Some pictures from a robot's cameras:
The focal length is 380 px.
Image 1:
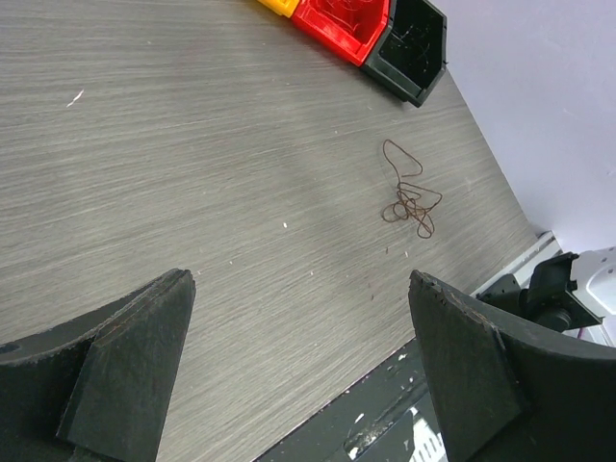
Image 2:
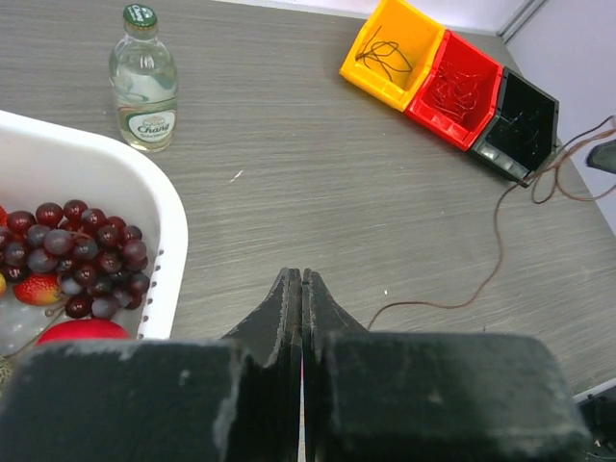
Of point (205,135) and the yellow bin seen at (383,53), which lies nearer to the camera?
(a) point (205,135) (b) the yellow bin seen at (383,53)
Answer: (a) point (205,135)
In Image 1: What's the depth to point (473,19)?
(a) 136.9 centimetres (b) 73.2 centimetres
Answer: (b) 73.2 centimetres
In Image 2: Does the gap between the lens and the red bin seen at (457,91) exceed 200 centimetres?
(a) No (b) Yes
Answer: (a) No
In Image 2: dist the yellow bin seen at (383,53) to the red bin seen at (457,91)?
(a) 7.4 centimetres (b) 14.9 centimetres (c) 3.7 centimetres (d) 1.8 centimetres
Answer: (b) 14.9 centimetres
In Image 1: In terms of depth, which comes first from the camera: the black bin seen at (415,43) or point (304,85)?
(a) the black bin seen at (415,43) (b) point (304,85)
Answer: (b) point (304,85)
